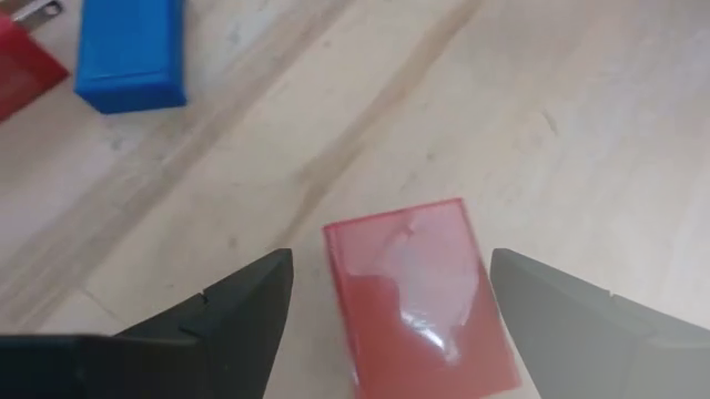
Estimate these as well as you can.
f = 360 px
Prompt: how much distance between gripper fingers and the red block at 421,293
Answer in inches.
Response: 0.5in in a straight line.

